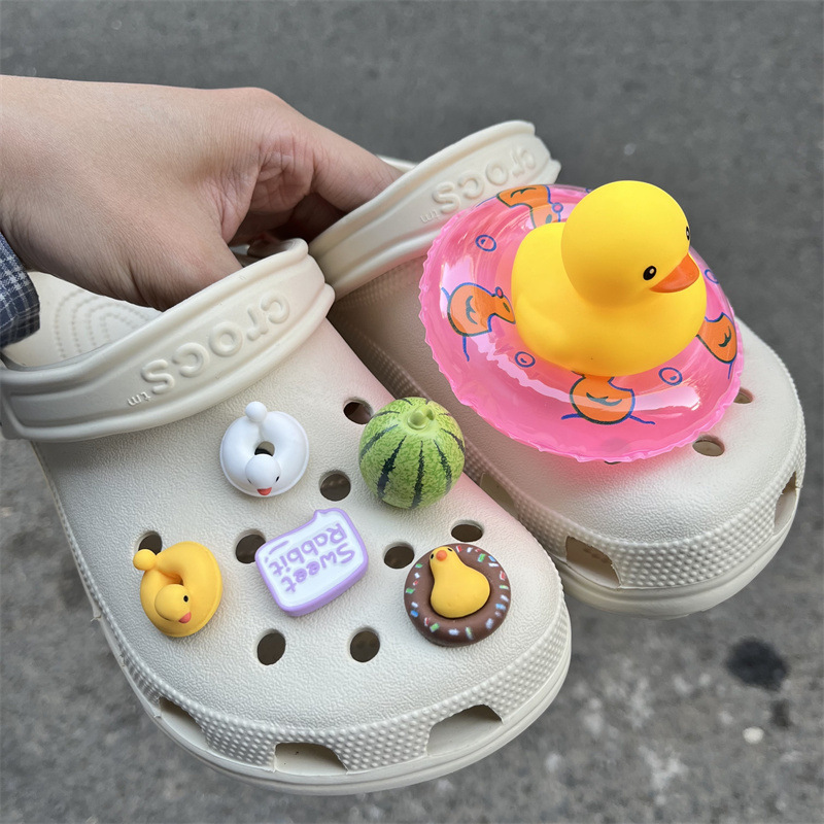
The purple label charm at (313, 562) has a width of 3 cm.
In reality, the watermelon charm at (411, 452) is 3 cm wide.
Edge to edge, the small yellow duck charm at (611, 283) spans 5 cm.
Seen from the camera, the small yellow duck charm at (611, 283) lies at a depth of 31 cm.
